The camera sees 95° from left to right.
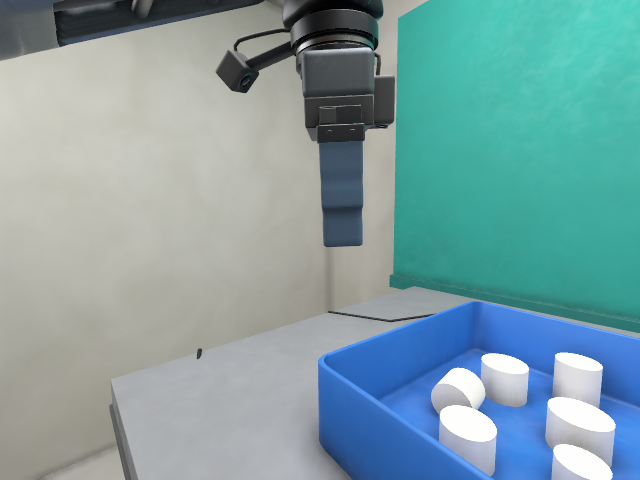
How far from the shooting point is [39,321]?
116.4 centimetres

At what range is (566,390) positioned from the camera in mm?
468

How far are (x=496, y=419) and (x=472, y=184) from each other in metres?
0.922

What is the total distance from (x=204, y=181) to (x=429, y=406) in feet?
4.725

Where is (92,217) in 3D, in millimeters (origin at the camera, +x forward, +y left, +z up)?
(1250, 963, 95)

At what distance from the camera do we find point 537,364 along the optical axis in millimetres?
572

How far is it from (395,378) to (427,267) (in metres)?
0.894

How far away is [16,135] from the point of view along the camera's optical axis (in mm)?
1088

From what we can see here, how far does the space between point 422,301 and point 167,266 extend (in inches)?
46.82

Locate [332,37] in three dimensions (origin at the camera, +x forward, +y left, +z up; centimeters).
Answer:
(20.9, -0.9, 14.4)

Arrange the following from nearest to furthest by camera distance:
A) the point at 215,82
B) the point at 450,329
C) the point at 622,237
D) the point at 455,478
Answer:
the point at 455,478
the point at 450,329
the point at 622,237
the point at 215,82

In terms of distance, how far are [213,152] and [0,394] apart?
130.2cm

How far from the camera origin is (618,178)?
85.1 cm

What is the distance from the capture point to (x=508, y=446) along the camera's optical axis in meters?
0.393

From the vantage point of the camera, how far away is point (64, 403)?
48.51 inches

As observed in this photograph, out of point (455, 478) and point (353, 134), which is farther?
point (455, 478)

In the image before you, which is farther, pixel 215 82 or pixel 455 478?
pixel 215 82

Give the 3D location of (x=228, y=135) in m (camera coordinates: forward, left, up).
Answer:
(1.608, 0.498, 0.569)

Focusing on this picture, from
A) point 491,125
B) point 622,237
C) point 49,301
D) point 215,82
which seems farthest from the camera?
point 215,82

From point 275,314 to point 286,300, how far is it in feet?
0.373

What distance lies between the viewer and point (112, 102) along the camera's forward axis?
1.267m

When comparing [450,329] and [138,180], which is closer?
[450,329]

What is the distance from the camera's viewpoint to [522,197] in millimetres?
1032
